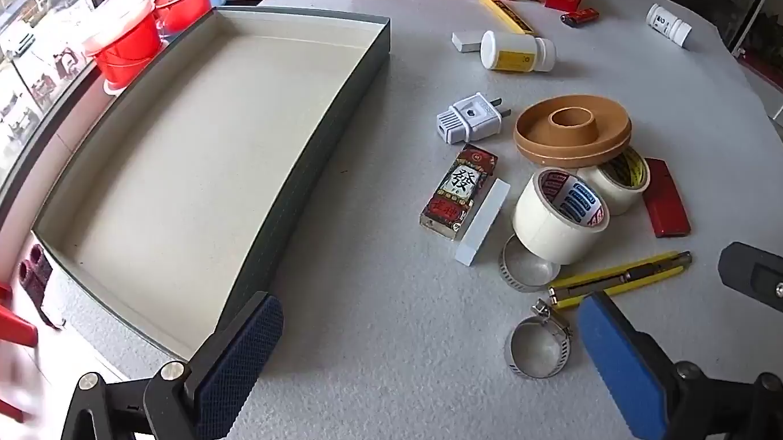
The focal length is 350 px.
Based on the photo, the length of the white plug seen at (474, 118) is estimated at 4.6cm.
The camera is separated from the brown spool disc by 21.2cm.
